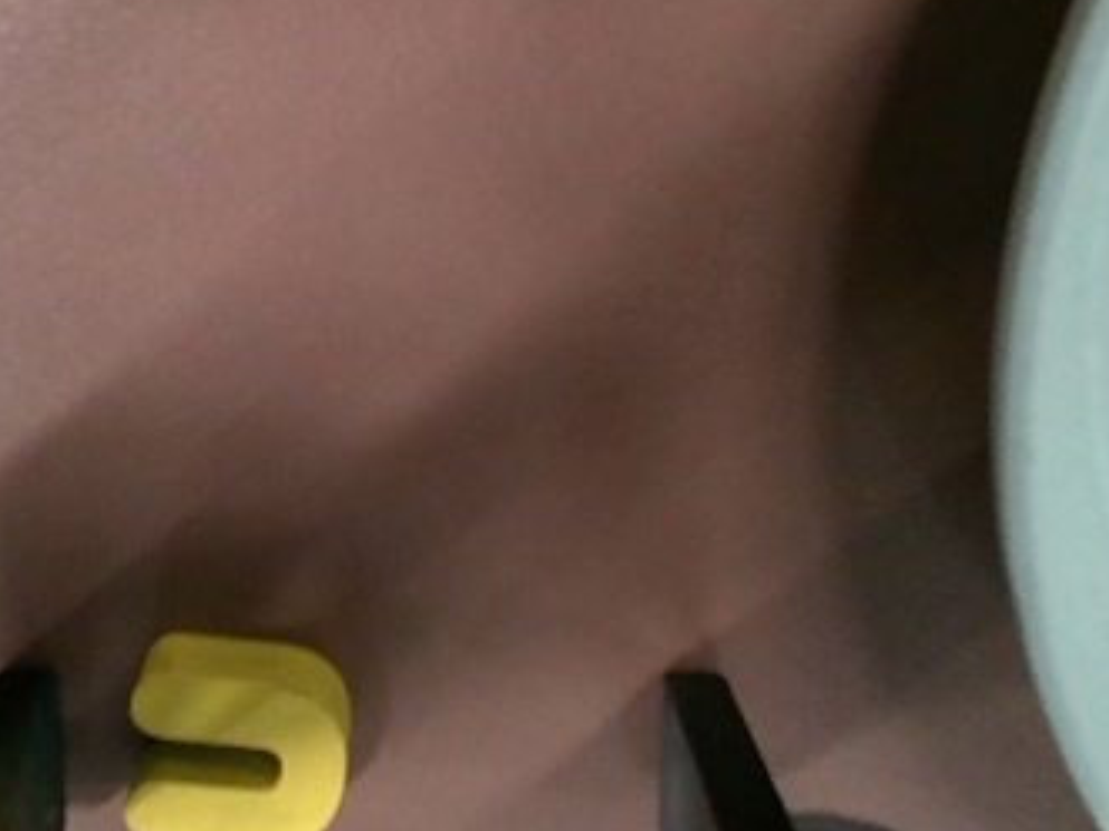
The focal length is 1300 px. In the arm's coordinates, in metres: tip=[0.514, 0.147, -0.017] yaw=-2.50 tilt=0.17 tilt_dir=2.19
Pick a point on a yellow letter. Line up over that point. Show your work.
Yellow letter: at (242, 722)
Going straight down, the gripper lands at: (371, 721)
Gap right in the picture ≈ -0.012 m
Gap up in the picture ≈ 0.014 m
Picture right, in the arm's axes = (cos(yaw), sin(yaw)) = (cos(-2.50), sin(-2.50)) = (-0.801, -0.598)
Picture up, in the arm's axes = (-sin(yaw), cos(yaw)) = (0.598, -0.801)
Move = gap right * picture right + gap up * picture up = -0.012 * (-0.801, -0.598) + 0.014 * (0.598, -0.801) = (0.018, -0.004) m
New position = tip + move = (0.514, 0.147) + (0.018, -0.004) = (0.532, 0.143) m
Distance to move = sqrt(0.018^2 + (-0.004)^2) = 0.018 m
Lined up already (within 0.02 m)? 0.018 < 0.02, so yes
